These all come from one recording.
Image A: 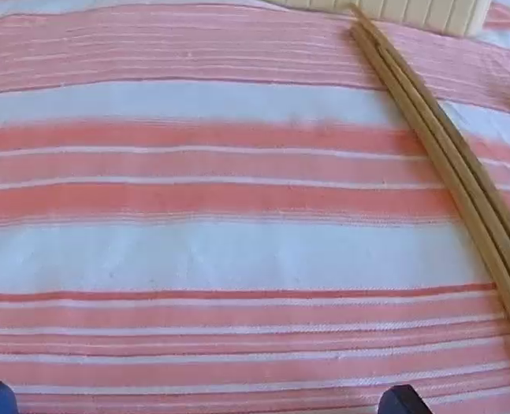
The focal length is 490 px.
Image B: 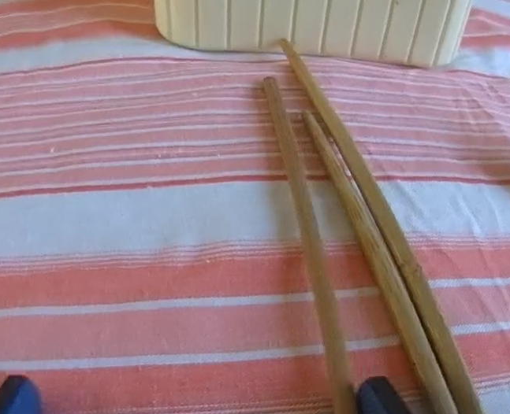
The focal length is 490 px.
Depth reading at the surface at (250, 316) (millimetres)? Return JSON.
{"answer_mm": 131}

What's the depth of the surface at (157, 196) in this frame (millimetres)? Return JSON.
{"answer_mm": 157}

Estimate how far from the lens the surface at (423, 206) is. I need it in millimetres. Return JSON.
{"answer_mm": 166}

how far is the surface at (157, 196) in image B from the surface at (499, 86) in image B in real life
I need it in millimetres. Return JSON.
{"answer_mm": 191}

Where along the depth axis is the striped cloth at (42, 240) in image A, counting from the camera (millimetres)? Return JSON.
{"answer_mm": 139}

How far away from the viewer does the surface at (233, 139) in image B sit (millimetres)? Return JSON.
{"answer_mm": 179}

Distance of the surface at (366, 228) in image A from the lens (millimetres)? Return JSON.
{"answer_mm": 160}

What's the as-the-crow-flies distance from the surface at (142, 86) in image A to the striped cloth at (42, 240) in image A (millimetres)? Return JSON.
{"answer_mm": 88}

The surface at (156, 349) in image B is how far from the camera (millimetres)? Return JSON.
{"answer_mm": 121}

